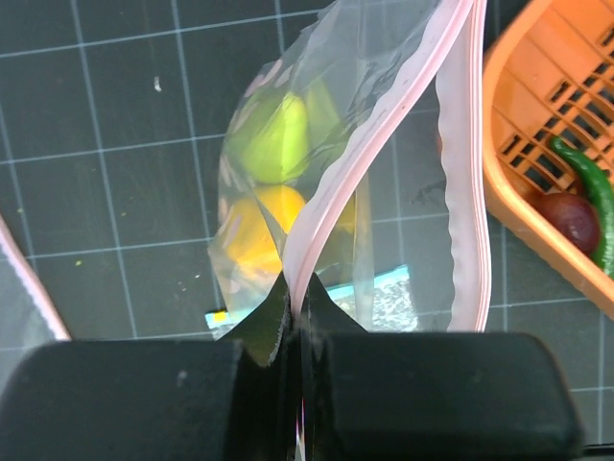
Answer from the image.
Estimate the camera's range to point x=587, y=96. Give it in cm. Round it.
35 cm.
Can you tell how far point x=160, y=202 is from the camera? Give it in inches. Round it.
16 in from the camera.
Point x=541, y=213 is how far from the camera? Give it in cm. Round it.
It's roughly 34 cm from the lens.
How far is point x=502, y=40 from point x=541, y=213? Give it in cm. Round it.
Estimated: 19 cm.
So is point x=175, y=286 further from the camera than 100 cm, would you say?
no
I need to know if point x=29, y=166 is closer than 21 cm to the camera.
no
